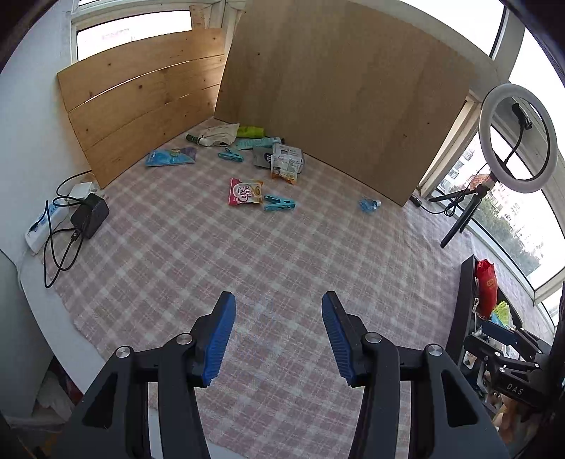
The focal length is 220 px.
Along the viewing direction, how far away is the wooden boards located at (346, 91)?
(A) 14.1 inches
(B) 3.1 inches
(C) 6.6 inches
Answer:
A
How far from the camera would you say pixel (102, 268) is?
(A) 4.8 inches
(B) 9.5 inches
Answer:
B
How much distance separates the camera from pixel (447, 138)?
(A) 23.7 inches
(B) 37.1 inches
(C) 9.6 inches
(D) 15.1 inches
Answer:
D
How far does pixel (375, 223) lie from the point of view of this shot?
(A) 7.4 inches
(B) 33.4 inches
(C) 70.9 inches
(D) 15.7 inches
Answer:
D
